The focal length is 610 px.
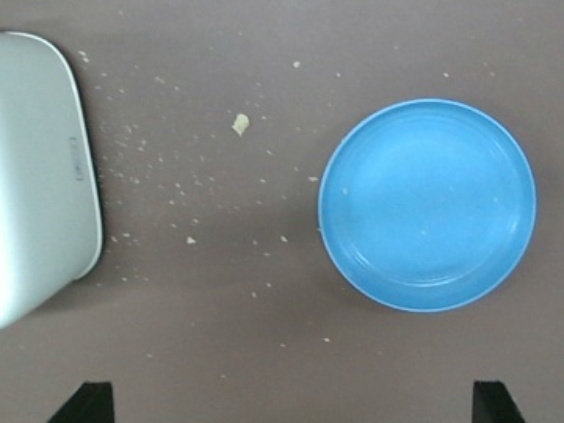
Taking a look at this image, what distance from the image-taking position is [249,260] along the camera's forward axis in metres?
0.594

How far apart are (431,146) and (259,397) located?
11.86 inches

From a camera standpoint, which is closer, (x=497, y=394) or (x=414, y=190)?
(x=497, y=394)

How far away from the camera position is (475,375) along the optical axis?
0.601 metres

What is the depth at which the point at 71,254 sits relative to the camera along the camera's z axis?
525 mm

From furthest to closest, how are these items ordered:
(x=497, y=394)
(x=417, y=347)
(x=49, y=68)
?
1. (x=417, y=347)
2. (x=49, y=68)
3. (x=497, y=394)

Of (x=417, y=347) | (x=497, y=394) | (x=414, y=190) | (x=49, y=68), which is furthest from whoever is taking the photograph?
(x=417, y=347)

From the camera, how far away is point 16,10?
55.9 centimetres

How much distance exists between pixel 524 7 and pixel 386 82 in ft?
0.466

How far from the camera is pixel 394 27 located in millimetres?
535

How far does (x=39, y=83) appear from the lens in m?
0.494

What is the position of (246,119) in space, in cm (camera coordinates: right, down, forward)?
(-3.2, -8.5, 56.4)

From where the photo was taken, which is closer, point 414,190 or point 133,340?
point 414,190

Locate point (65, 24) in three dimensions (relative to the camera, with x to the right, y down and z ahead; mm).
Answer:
(-197, -171, 559)

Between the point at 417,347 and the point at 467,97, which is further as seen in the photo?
the point at 417,347

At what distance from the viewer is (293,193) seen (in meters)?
0.576

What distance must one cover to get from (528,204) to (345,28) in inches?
9.14

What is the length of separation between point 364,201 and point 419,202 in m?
0.052

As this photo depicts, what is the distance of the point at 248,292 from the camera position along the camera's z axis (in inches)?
23.67

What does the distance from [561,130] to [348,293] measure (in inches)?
10.01

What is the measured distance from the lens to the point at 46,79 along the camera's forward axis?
0.509 metres

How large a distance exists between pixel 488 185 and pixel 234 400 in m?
0.327

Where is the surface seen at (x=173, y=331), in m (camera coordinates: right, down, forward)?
(-0.105, 0.116, 0.616)
